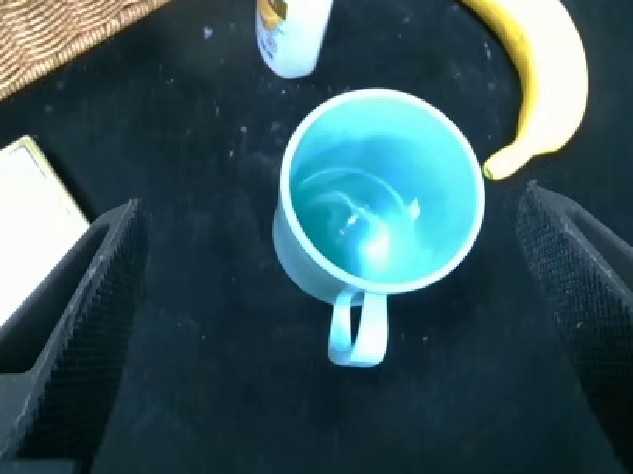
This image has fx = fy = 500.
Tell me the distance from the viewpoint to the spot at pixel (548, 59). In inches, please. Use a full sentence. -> The range from the camera to the spot at pixel (548, 59) is 11.4 inches.
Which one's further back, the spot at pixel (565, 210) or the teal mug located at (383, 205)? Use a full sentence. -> Of the spot at pixel (565, 210) and the teal mug located at (383, 205), the camera is farther from the teal mug located at (383, 205).
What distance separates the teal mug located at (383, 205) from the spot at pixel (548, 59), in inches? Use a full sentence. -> The actual distance between the teal mug located at (383, 205) and the spot at pixel (548, 59) is close to 5.3 inches.
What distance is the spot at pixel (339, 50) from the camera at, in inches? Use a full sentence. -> The estimated depth of the spot at pixel (339, 50) from the camera is 11.9 inches.
